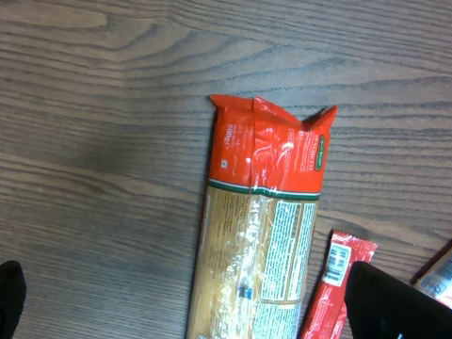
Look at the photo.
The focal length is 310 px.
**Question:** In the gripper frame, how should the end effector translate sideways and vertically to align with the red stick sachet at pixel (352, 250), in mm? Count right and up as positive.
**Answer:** 137, -92

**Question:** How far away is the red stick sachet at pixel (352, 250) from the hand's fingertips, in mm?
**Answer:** 204

